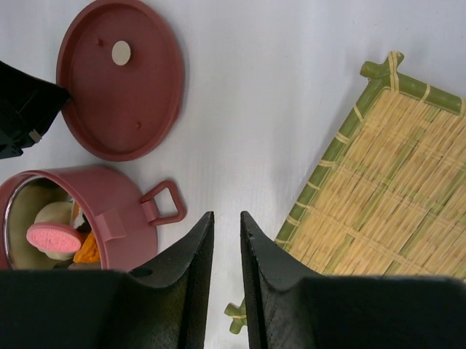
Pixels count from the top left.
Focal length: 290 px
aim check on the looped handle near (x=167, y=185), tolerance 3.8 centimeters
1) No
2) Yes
1) No
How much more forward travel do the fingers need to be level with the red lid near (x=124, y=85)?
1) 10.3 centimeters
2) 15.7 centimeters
2) 15.7 centimeters
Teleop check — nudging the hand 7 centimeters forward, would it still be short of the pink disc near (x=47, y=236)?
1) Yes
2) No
2) No
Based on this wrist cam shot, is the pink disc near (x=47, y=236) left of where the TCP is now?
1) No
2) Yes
2) Yes
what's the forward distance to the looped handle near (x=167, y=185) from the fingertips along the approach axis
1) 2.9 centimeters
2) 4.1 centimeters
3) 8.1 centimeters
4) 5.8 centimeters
3) 8.1 centimeters
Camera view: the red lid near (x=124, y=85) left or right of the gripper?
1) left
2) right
1) left
